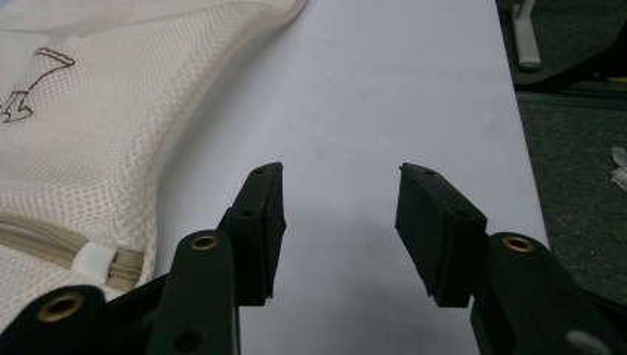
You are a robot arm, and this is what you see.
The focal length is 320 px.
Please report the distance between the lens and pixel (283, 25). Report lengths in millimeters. 270 millimeters
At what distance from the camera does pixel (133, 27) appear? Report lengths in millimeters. 262 millimeters
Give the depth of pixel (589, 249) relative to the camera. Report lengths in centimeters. 76.5 centimeters
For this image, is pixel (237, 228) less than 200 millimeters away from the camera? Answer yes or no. yes
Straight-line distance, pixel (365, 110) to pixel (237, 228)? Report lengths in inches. 5.5 inches
